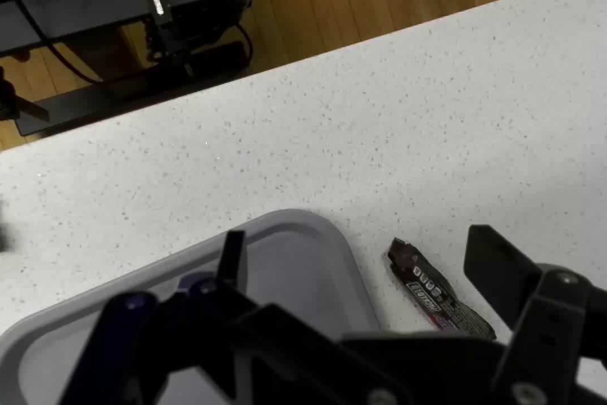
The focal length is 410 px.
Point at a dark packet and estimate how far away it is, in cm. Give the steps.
Location: (431, 283)
Edges: (422, 311), (450, 284)
Size in pixels = sqrt((450 - 422)^2 + (311 - 284)^2) = 39 px
Actual size: about 3.4 cm
Depth = focal length * actual size / size in pixels = 410 * 3.4 / 39 = 35.7 cm
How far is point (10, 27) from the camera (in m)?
0.384
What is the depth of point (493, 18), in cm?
38.3
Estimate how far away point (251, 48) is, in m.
1.166
